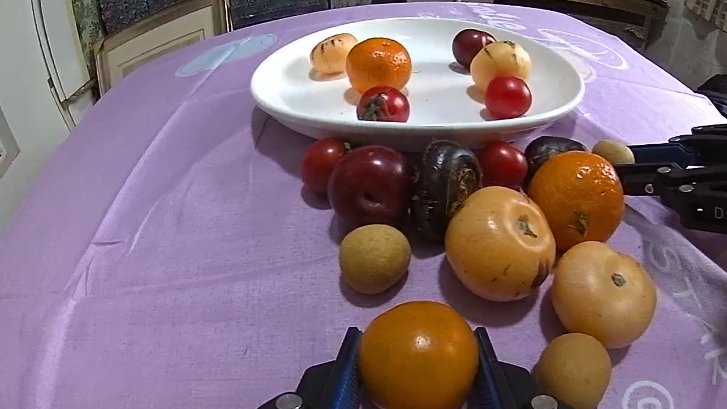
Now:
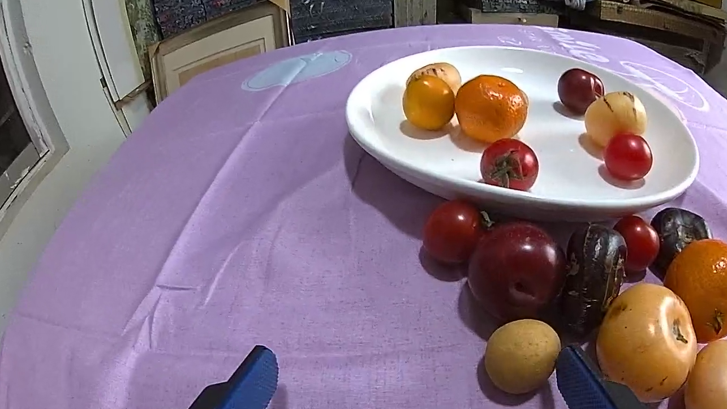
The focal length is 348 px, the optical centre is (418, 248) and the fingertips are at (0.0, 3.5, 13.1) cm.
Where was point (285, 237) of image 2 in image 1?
[195, 189]
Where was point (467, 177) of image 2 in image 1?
[344, 121]
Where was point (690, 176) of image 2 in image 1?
[567, 105]
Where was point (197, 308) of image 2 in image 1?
[123, 255]
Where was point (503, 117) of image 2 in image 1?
[385, 71]
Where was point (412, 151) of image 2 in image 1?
[305, 107]
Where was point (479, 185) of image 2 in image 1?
[348, 122]
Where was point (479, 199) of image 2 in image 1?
[347, 134]
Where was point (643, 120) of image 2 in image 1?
[526, 65]
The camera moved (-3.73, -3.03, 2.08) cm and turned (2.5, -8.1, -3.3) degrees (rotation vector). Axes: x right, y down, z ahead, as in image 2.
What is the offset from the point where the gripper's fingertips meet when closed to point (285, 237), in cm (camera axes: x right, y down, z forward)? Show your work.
Match in image 1: (195, 189)
Lens distortion: too large to triangulate
Estimated depth: about 19.0 cm
Right of the camera: about -7.6 cm
Down from the camera: about -0.6 cm
From the fingertips = (right, down, depth) - fingertips = (-7.6, -0.6, 19.0) - (0.0, 3.5, 13.1) = (-7.6, -4.1, 5.9) cm
Is that point where the fingertips would close? no
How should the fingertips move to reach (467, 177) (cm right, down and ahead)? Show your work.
Match in image 1: (344, 121)
Lens distortion: small
Without the rotation = (344, 121) rotated by (-2.5, 8.1, 3.3) degrees = (402, 138)
Shift in x = 402 - 467 = -65 px
Pixels from centre = 402 - 418 = -16 px
Depth = (focal length * move right - pixels from centre * move ahead) / shift = (348 * (-3.73) - (-16) * 2.08) / (-65) = (-1298.04 - (-33.28)) / (-65) = -1264.76 / (-65) = 19.5 cm
Right of the camera = (x - centre x) * depth / focal length = (467 - 418) * 19.5 / 348 = 2.7 cm
Down from the camera = (y - centre y) * depth / focal length = (177 - 248) * 19.5 / 348 = -4.0 cm
From the fingertips = (right, down, depth) - fingertips = (2.7, -4.0, 19.5) - (0.0, 3.5, 13.1) = (2.7, -7.5, 6.4) cm
Is that point where the fingertips would close? no
